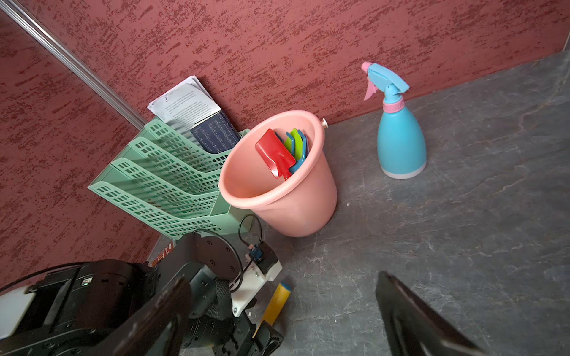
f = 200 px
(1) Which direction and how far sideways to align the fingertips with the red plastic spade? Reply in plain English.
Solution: 0.6 cm to the left or so.
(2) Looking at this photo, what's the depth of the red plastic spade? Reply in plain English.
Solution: About 44.0 cm from the camera.
